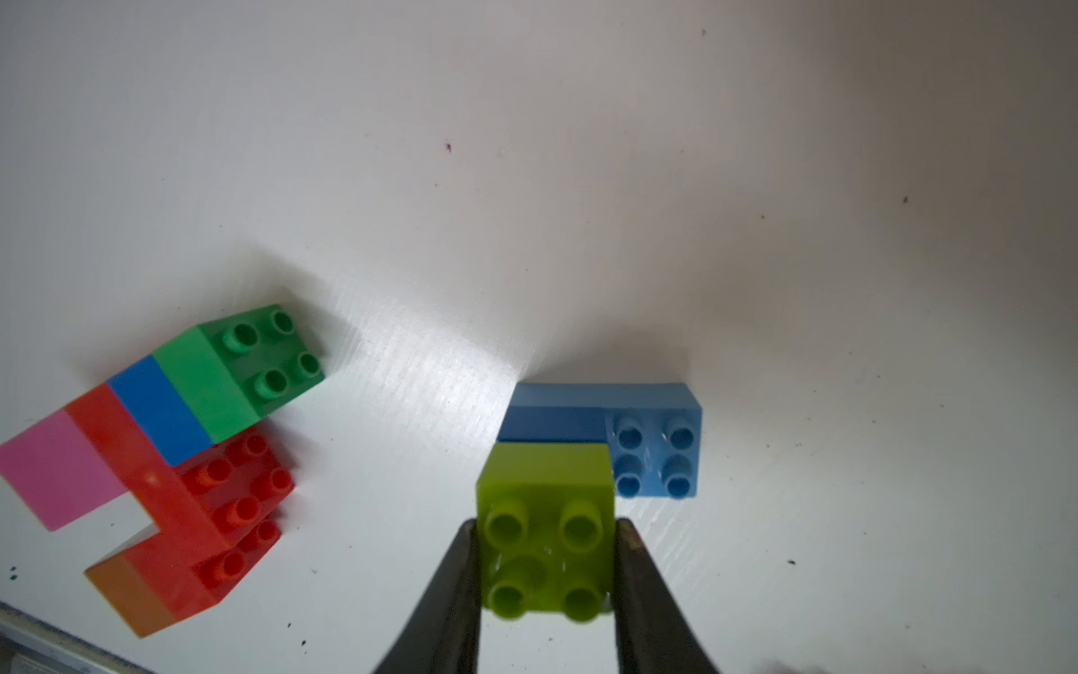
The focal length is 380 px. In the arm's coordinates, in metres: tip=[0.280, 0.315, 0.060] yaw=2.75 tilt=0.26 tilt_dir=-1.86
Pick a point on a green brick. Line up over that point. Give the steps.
Green brick: pixel (544, 490)
Where the gripper would land: (547, 547)
Error right in the picture ≈ 0.000 m
Error up in the picture ≈ 0.022 m
Picture right, in the arm's axes = (cos(yaw), sin(yaw)) = (cos(2.75), sin(2.75)) = (-0.924, 0.382)
Picture up, in the arm's axes = (-sin(yaw), cos(yaw)) = (-0.382, -0.924)
Move = error right * picture right + error up * picture up = 0.000 * (-0.924, 0.382) + 0.022 * (-0.382, -0.924) = (-0.008, -0.020) m
Goal = tip + move = (0.280, 0.315) + (-0.008, -0.020) = (0.272, 0.295) m
Distance to move = sqrt((-0.008)^2 + (-0.020)^2) = 0.022 m
Lined up to begin with (within 0.02 m)? 0.022 >= 0.02, so no
